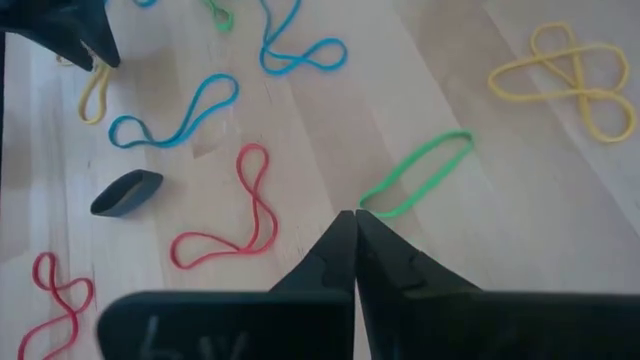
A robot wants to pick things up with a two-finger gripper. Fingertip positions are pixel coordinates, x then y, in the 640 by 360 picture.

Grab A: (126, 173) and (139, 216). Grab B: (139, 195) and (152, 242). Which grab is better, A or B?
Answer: A

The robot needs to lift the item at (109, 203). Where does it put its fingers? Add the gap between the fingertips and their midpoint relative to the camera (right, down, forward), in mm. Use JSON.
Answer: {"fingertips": [[97, 224], [165, 160]], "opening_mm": 81, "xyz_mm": [-154, 12, 267]}

